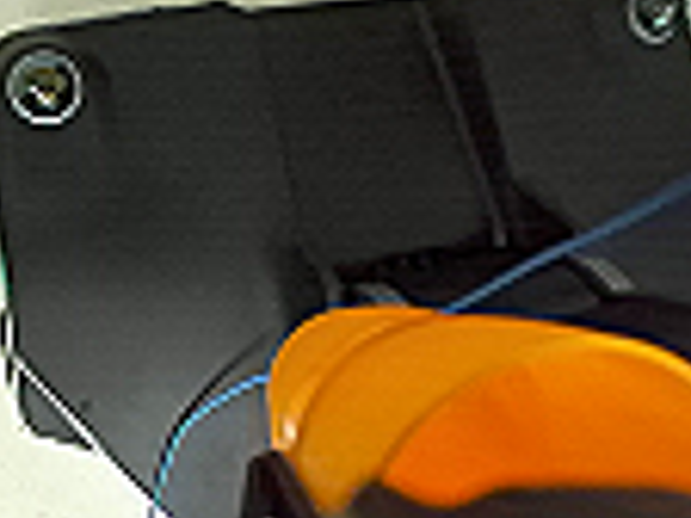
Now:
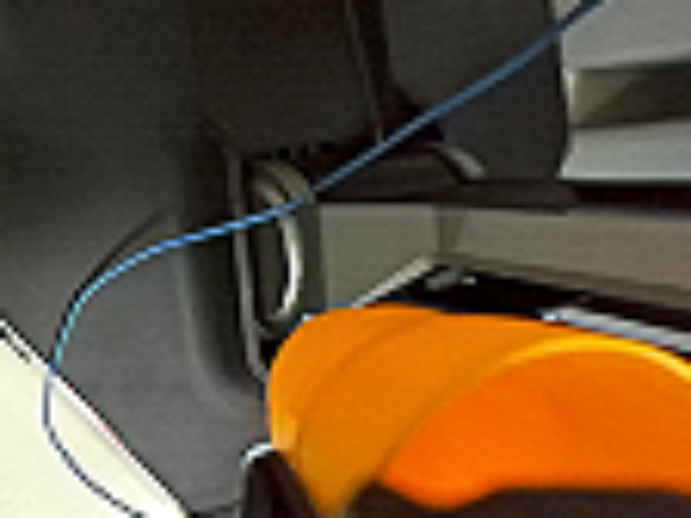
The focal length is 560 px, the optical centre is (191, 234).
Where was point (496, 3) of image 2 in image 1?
[631, 83]
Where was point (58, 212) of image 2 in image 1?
[156, 347]
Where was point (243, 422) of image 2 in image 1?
out of view
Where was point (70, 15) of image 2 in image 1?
[165, 155]
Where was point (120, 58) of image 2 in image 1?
[213, 191]
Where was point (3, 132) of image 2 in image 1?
[104, 271]
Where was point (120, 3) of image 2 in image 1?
[211, 138]
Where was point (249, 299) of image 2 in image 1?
hidden
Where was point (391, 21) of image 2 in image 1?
[503, 119]
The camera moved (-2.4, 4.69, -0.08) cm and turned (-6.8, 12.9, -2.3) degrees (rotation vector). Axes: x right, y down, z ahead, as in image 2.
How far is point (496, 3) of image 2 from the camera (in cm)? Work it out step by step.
Same point in image 1: (631, 83)
Lens distortion: small
With the camera's turn undone = (631, 83) rotated by (6.8, -12.9, 2.3) degrees = (472, 49)
Shift in y = 49 - 3 = 46 px
Pixels from centre = 49 - 234 = -185 px
Depth = (focal length * move down - pixels from centre * move ahead) / shift = (560 * 4.69 - (-185) * (-0.08)) / 46 = (2626.4 - 14.8) / 46 = 2611.6 / 46 = 56.8 cm
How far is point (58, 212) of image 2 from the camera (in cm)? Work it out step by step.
Same point in image 1: (156, 347)
Lens distortion: small
With the camera's turn undone = (156, 347) rotated by (6.8, -12.9, 2.3) degrees = (24, 278)
Shift in y = 278 - 212 = 66 px
Pixels from centre = 278 - 234 = 44 px
Depth = (focal length * move down - pixels from centre * move ahead) / shift = (560 * 4.69 - 44 * (-0.08)) / 66 = (2626.4 - (-3.52)) / 66 = 2629.92 / 66 = 39.8 cm
